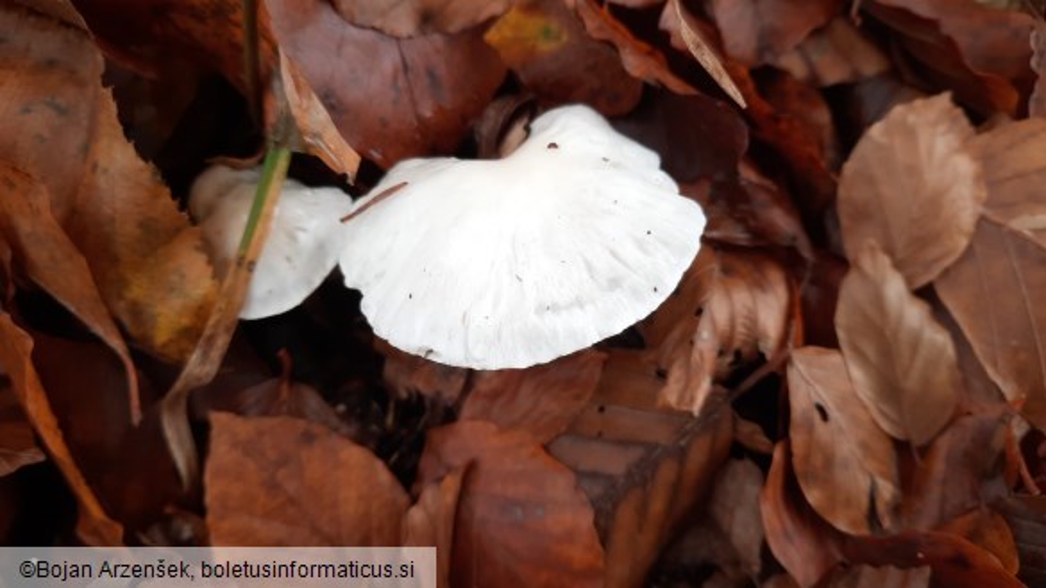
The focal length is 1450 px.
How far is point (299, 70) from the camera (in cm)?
33.4
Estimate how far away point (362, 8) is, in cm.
33.7
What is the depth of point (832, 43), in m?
0.374
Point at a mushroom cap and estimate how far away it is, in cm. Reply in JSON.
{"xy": [523, 245], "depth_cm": 32.5}
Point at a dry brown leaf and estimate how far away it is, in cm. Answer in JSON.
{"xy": [297, 487], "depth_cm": 32.7}
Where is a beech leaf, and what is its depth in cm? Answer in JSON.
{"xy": [894, 351], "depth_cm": 34.2}
